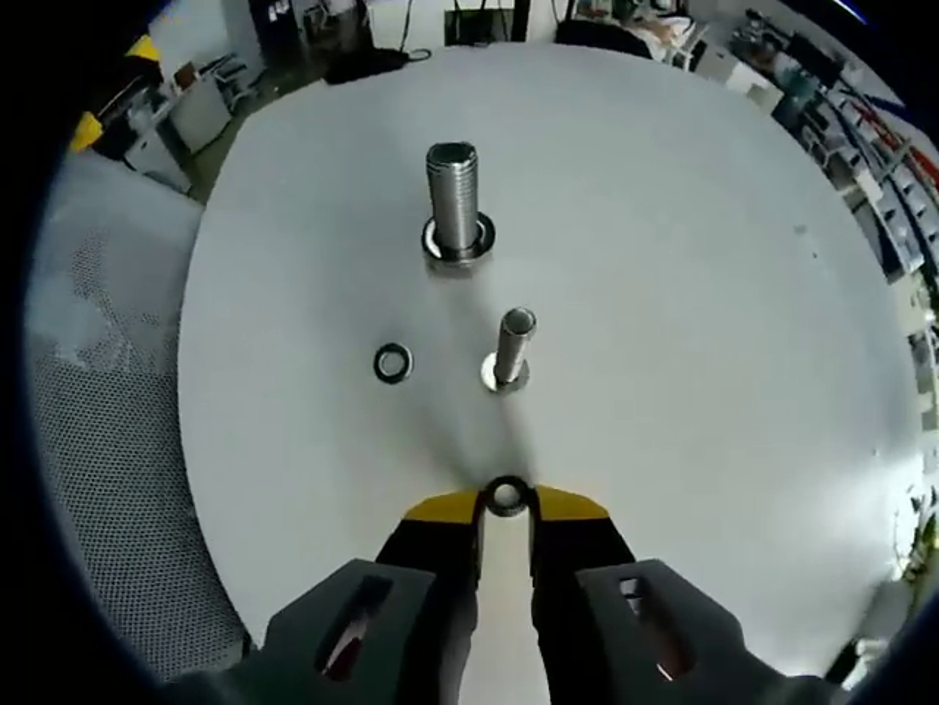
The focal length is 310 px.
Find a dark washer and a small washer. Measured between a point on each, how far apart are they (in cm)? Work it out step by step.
Dark washer: at (392, 362), depth ≈ 13.8 cm
Small washer: at (508, 495), depth ≈ 12.2 cm
Gap in the image plane ≈ 7.7 cm
Depth gap = 13.8 - 12.2 = 1.6 cm
Distance = sqrt(gap in the image plane^2 + depth gap^2) = sqrt(7.7^2 + 1.6^2) = 7.9 cm
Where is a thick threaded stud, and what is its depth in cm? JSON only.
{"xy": [454, 199], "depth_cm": 10.9}
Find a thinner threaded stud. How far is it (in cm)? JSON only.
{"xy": [514, 347], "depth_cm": 9.2}
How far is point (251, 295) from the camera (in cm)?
14.5
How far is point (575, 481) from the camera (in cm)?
12.6
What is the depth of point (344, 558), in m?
0.11
